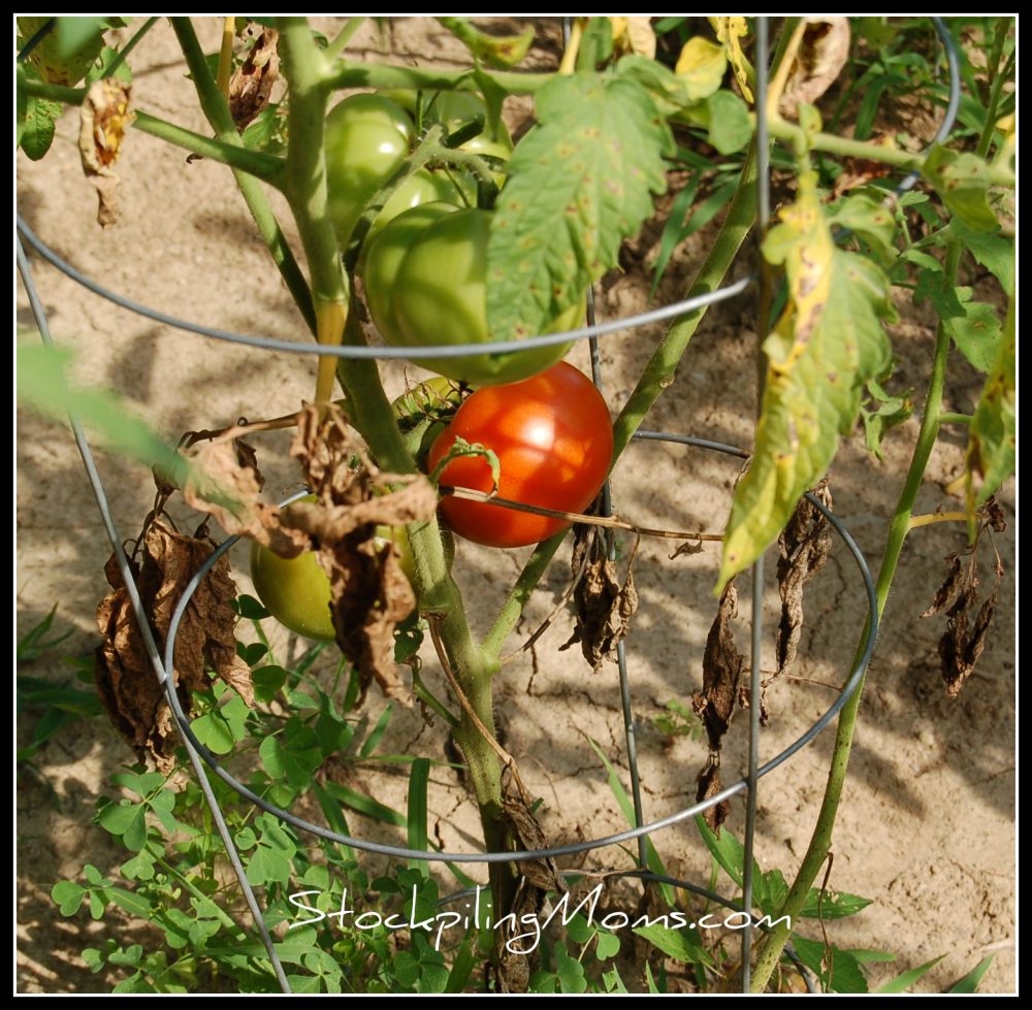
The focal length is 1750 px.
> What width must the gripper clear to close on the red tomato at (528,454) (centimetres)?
Roughly 7.8 centimetres.
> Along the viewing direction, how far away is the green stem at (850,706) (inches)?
Roughly 28.6 inches.
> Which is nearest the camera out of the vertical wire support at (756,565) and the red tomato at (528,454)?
The vertical wire support.
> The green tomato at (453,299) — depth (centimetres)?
Roughly 56.8 centimetres.
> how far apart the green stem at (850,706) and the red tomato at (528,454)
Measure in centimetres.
Roughly 18.1 centimetres.
